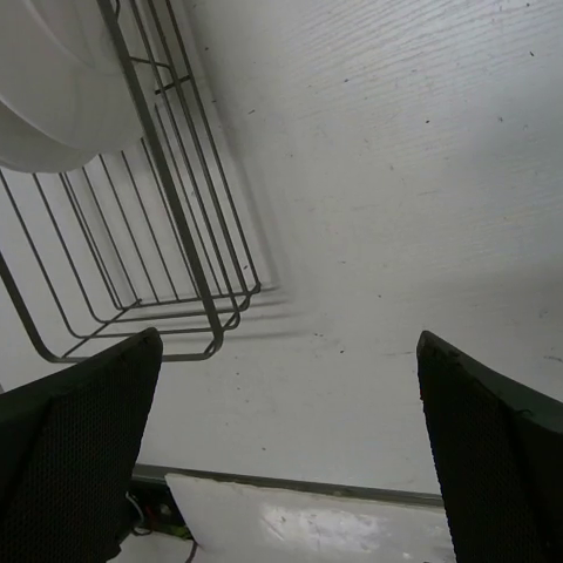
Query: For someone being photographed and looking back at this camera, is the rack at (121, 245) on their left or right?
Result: Right
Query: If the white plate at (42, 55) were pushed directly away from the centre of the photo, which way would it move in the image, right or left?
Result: Left
